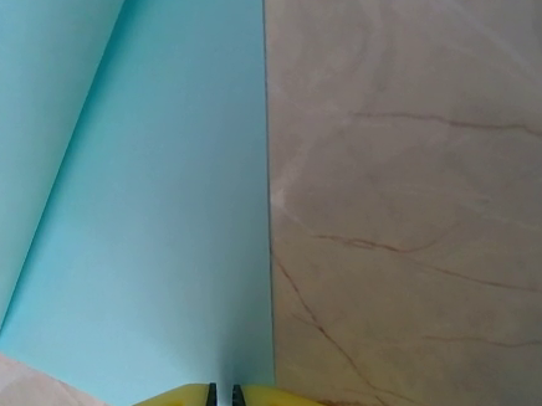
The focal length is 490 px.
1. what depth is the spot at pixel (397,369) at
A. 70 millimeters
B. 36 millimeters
A
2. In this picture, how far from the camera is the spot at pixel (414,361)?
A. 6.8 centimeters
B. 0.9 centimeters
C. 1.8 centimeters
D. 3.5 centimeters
A
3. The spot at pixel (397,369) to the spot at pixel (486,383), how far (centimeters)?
1.1 centimeters
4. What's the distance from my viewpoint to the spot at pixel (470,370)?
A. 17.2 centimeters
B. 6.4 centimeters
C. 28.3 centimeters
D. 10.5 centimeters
B
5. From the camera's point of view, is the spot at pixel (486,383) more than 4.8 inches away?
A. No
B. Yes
A
